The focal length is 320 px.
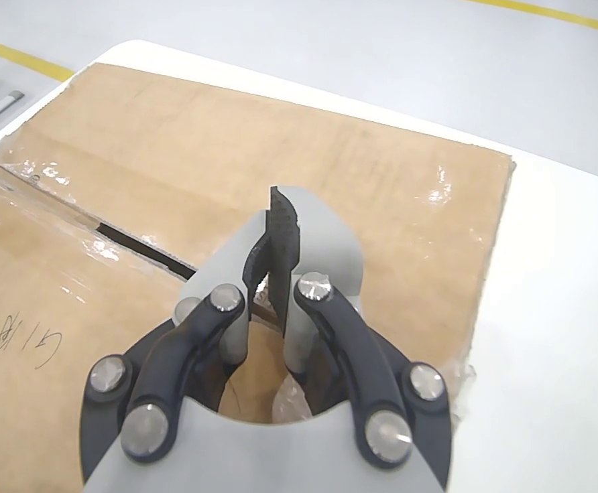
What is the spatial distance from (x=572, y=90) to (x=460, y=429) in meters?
1.585

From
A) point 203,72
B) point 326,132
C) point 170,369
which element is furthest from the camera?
point 203,72

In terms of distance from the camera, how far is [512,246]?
0.309 metres

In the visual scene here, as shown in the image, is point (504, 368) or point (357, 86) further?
point (357, 86)

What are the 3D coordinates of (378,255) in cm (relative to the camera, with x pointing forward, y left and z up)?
(14.0, -3.3, -0.4)

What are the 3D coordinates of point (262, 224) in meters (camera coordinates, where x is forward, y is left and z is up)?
(0.118, 0.014, 0.008)

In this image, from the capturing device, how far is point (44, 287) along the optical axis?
0.148 m

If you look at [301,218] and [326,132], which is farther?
[326,132]

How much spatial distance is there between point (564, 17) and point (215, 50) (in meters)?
1.776

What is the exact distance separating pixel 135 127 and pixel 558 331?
0.362 metres

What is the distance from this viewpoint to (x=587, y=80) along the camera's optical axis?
1254mm

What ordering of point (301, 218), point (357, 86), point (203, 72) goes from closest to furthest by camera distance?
point (301, 218) < point (203, 72) < point (357, 86)

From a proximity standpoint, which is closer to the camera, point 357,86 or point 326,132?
point 326,132

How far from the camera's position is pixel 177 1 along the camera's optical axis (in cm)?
182.4

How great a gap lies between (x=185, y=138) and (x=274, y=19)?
1.867 meters

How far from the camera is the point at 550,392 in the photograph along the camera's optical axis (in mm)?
257

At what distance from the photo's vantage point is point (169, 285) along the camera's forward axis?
0.476 ft

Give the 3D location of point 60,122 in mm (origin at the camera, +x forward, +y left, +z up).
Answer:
(206, 172, 88)

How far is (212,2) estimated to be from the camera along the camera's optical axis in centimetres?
177.7

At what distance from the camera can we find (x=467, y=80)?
130.0cm

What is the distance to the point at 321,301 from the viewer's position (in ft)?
0.278

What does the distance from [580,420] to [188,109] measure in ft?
1.185

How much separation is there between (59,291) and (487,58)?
1.752m
